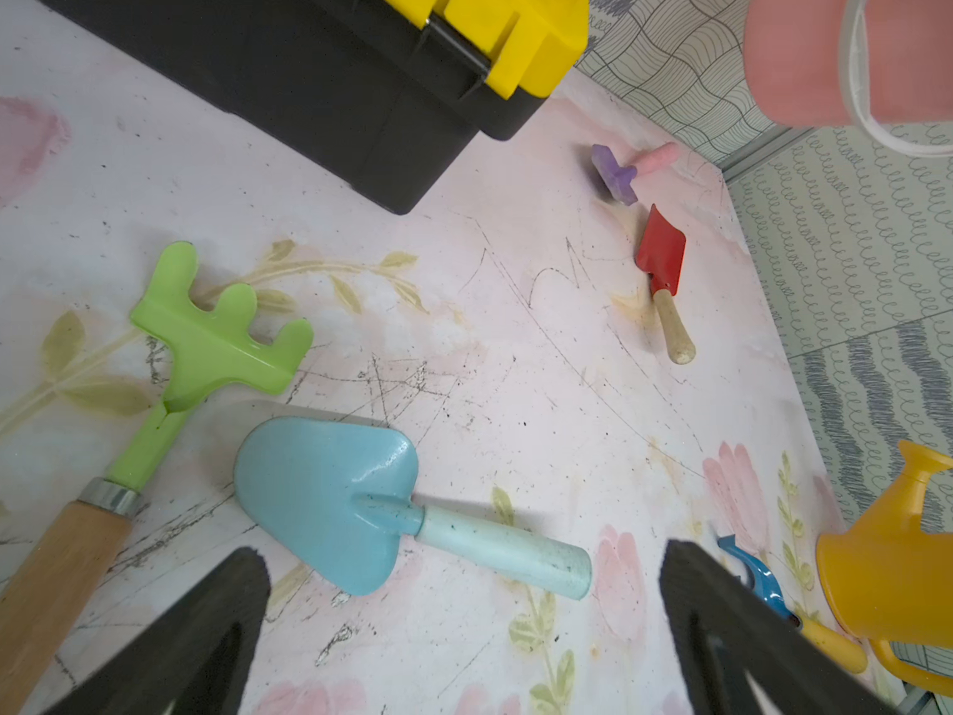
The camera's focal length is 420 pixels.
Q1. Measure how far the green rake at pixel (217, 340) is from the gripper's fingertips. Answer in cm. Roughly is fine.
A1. 16 cm

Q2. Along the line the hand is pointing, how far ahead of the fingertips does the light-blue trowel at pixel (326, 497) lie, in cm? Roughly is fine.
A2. 8 cm

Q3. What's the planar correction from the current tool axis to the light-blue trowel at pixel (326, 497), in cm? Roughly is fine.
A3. 7 cm left, then 7 cm down

